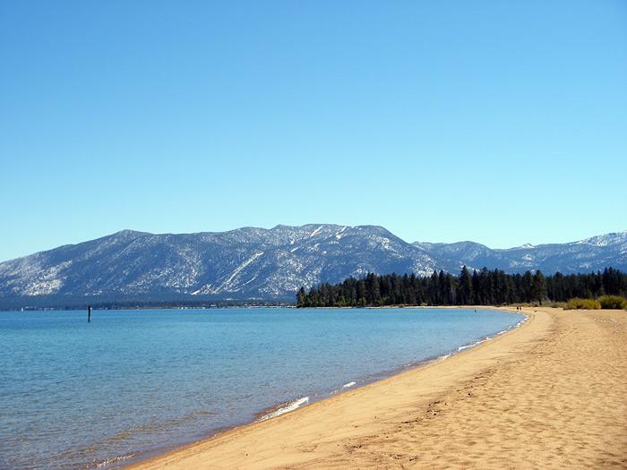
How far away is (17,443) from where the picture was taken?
1827cm

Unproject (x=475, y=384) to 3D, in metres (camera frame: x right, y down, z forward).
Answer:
(6.92, 6.40, 22.47)

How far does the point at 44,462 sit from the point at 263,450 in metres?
7.22

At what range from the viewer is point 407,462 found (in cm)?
1108

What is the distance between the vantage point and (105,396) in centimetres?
2800

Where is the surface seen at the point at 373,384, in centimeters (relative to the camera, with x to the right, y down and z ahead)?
(316, 794, 2788)

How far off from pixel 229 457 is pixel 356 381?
17.5 m

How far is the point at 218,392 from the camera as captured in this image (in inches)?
1104

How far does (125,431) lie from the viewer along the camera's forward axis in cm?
1967

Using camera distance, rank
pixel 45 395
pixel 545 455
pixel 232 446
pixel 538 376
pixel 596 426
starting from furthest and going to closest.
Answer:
pixel 45 395 → pixel 538 376 → pixel 232 446 → pixel 596 426 → pixel 545 455

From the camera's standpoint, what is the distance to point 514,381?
2197cm

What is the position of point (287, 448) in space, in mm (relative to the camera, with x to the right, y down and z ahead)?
(-672, 5636, 13828)

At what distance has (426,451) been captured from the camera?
38.6 ft

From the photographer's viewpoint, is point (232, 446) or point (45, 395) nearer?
point (232, 446)

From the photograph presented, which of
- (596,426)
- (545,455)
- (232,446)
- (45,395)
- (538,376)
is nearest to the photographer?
(545,455)

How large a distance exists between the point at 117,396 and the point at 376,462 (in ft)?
67.5

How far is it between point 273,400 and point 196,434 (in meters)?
6.74

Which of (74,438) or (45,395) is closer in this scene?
(74,438)

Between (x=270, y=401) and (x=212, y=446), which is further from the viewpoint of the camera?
(x=270, y=401)

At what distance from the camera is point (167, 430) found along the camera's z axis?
1981 centimetres

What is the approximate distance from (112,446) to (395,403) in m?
10.1

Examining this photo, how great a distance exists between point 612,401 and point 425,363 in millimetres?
22513

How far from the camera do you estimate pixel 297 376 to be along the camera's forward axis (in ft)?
109
